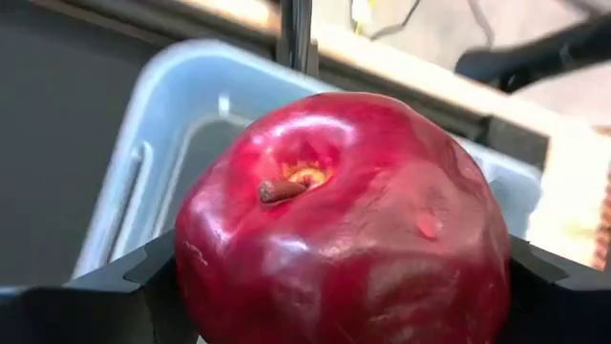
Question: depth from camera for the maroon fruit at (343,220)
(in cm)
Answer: 5.9

